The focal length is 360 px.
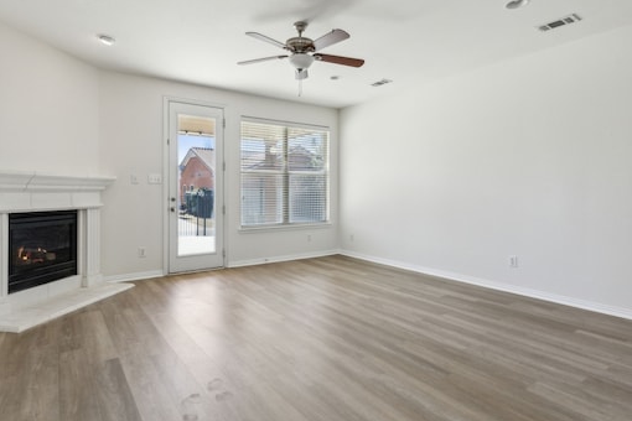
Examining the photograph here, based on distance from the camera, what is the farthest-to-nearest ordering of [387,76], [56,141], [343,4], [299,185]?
[299,185]
[387,76]
[56,141]
[343,4]

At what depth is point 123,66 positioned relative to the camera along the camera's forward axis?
4.15 metres

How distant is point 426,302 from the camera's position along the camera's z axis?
390cm

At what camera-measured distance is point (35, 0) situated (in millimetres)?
2691

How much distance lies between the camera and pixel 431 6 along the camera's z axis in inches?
117

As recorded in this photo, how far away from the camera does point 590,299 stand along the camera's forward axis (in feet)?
12.5

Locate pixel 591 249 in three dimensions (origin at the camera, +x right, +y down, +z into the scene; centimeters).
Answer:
(276, 38, 379)

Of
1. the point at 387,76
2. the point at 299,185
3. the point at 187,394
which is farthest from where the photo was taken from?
the point at 299,185

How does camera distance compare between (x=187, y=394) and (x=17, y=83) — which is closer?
(x=187, y=394)

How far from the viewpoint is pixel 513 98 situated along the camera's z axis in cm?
428

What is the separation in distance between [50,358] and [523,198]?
15.7 feet

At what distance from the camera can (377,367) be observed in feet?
8.08

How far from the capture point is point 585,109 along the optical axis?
376 cm

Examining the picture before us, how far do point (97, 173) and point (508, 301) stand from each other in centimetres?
500

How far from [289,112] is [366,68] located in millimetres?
1940

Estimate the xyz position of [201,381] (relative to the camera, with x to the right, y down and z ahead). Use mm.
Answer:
(-708, 1047, 2191)

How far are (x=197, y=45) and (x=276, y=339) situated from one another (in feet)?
9.90

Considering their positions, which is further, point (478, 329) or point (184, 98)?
point (184, 98)

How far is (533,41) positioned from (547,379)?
3.24 metres

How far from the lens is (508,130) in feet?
14.3

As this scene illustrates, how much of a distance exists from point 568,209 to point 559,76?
56.3 inches

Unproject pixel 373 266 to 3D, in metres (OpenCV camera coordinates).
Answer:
(0.88, 0.87, 5.66)
